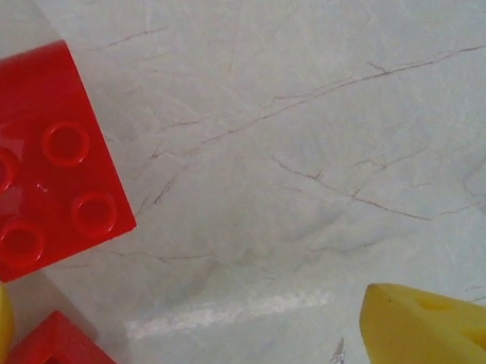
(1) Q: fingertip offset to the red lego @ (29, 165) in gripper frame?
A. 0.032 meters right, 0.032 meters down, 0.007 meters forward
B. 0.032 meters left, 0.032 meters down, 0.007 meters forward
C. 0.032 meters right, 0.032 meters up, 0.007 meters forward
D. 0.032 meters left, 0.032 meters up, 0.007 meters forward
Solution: D.
